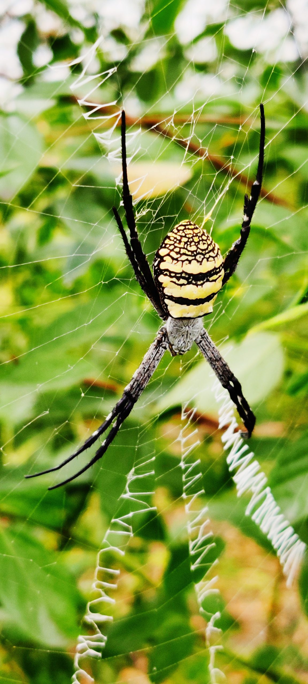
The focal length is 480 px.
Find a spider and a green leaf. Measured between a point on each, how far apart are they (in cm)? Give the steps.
Spider: pixel (176, 303), depth ≈ 9.4 cm
Green leaf: pixel (244, 366), depth ≈ 11.7 cm
Offset across the image ≈ 2.2 cm
Depth offset = 11.7 − 9.4 = 2.3 cm
Distance = √(offset across the image² + depth offset²) = √(2.2² + 2.3²) = 3.2 cm
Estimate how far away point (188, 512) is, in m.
0.167
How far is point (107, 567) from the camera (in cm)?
15.1
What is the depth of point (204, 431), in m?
0.164
